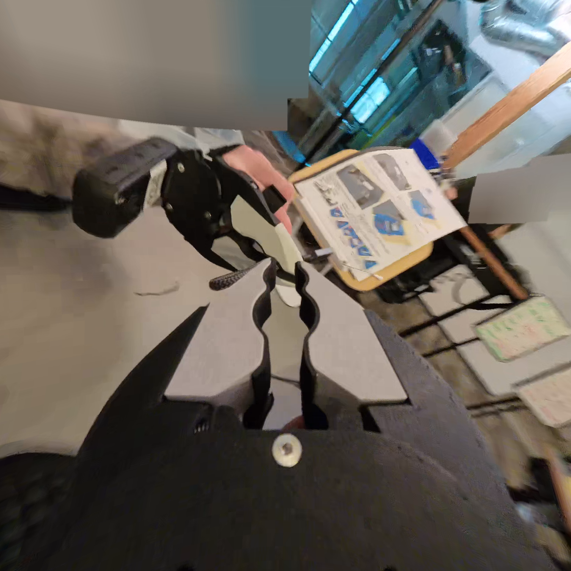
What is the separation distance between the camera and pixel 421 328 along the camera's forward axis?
75.20 inches

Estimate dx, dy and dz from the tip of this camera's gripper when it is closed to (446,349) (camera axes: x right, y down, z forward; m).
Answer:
(0.961, 0.397, 1.275)

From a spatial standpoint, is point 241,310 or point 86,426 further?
point 86,426

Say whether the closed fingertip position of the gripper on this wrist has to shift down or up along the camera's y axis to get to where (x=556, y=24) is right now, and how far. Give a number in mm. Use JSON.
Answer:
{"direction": "up", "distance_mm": 2064}

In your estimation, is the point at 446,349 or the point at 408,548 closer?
the point at 408,548

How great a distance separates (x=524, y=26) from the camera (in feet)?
7.82

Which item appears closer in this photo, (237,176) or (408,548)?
(408,548)

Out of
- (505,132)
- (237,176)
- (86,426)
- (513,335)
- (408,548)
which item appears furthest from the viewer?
(505,132)

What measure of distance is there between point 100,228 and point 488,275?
5.833 feet

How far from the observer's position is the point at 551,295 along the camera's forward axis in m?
3.28

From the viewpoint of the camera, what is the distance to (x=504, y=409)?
2270 mm

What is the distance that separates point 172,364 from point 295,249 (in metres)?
0.16

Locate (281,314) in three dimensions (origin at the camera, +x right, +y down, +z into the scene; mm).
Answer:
(-10, 69, 578)

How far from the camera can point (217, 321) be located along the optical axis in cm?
8.8

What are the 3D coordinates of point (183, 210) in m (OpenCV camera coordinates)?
(-0.093, -0.069, 0.219)

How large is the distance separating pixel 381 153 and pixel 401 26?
4855 mm

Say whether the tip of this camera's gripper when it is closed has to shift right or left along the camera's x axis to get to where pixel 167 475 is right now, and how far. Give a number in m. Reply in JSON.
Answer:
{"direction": "left", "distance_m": 0.023}

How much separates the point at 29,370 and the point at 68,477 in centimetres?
12.2

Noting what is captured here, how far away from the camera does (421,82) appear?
390.9cm

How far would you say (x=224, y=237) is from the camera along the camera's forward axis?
221 mm

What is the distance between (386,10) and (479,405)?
610.4 centimetres

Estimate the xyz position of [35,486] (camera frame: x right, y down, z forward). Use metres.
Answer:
(-0.227, 0.182, 0.217)

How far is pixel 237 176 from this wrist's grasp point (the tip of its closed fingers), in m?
0.09

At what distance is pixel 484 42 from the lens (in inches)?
115.57

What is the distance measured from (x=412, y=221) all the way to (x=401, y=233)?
0.146ft

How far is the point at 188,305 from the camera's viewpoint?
433 mm

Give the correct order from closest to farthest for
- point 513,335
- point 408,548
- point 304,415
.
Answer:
1. point 408,548
2. point 304,415
3. point 513,335
